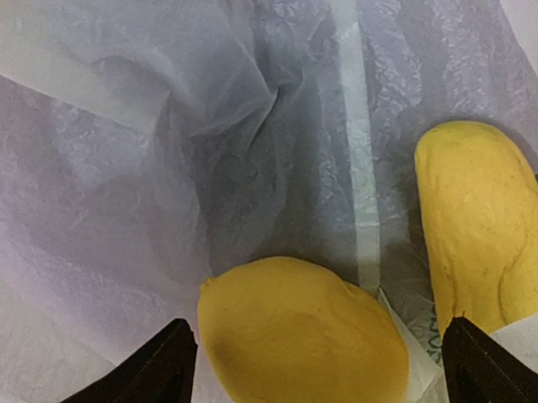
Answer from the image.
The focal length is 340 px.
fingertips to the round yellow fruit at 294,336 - 0.01 metres
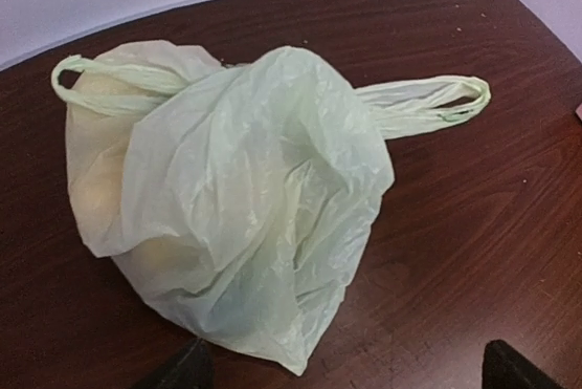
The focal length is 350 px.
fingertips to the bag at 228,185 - 0.11 metres
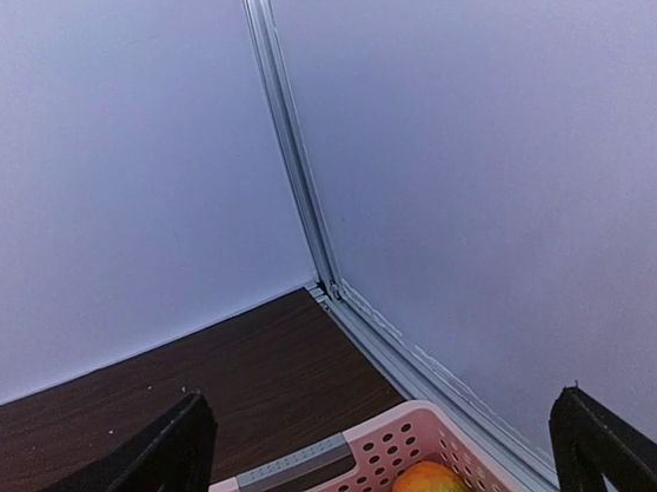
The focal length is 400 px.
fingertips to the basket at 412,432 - 0.19 metres
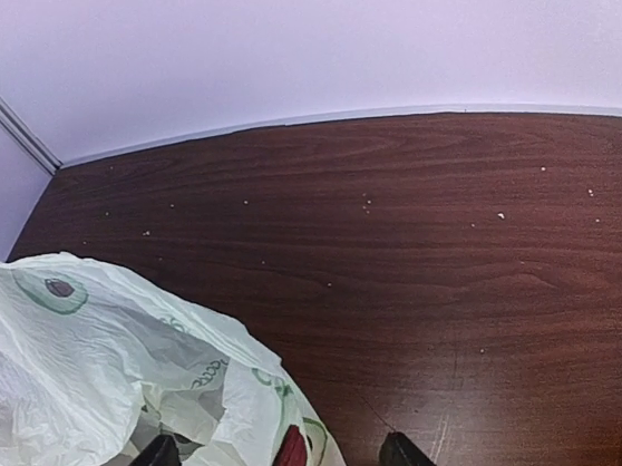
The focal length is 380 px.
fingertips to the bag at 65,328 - 0.18 metres
